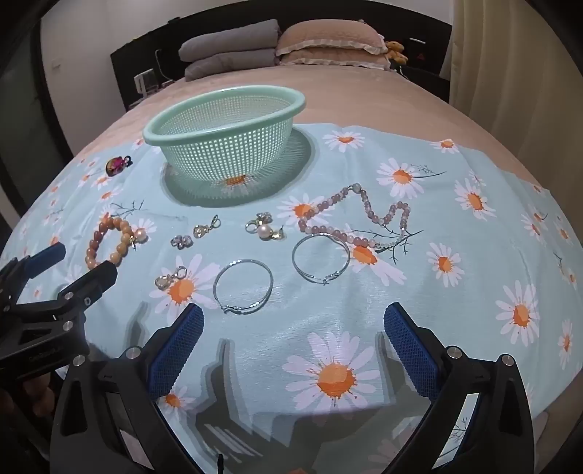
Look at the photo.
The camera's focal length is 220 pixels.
sensor-to-spot at [389, 64] distance (centimetres)	93.9
the spot at [256, 390] depth value (centimetres)	11.7
the spot at [285, 113] distance from viewpoint (centimetres)	19.4
camera range to the spot at [376, 198] (centimetres)	21.9
